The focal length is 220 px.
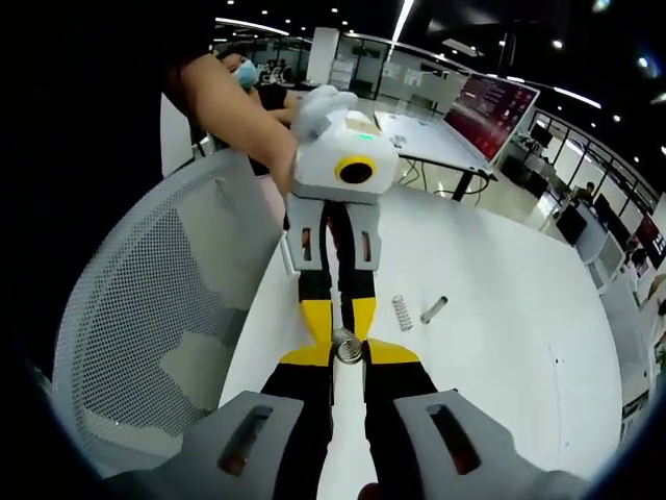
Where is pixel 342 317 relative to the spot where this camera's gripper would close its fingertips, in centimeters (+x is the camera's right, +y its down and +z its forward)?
(-0.4, -0.4, 4.6)

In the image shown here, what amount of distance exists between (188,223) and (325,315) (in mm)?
190

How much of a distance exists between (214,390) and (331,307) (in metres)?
0.23

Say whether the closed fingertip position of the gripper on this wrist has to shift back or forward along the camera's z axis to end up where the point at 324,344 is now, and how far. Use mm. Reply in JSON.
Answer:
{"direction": "back", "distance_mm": 20}

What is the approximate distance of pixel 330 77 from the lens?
14.641ft

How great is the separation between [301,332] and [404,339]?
137 mm

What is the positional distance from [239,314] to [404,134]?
502mm

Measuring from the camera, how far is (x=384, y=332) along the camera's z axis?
0.901 feet

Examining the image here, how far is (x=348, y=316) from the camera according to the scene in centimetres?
16.7

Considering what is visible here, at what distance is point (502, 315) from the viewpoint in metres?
0.32

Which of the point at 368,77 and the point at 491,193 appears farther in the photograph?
the point at 368,77

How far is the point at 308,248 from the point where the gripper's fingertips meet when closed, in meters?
0.08

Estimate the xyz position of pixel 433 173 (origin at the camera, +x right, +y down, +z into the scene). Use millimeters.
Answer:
(1254, -996, 2762)

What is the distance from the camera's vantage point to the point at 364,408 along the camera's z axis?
0.20 meters

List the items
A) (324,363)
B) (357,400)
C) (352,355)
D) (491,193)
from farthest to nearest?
1. (491,193)
2. (357,400)
3. (352,355)
4. (324,363)

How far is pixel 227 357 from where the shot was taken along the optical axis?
9.72 inches

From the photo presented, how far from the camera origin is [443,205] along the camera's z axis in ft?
1.79

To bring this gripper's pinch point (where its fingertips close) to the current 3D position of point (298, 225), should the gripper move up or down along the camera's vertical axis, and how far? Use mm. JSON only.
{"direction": "up", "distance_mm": 77}

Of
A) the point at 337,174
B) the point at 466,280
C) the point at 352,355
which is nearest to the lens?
the point at 352,355

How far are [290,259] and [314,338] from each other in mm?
61

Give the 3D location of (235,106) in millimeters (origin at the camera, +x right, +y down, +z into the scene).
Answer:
(-124, -161, 197)

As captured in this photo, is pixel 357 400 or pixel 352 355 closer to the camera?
pixel 352 355

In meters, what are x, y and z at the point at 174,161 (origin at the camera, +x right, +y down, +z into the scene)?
(-1.959, -0.970, 1.876)

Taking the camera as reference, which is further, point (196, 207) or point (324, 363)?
point (196, 207)

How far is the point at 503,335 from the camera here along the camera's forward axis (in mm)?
284

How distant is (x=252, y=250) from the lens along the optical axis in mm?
313

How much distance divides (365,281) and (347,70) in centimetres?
603.9
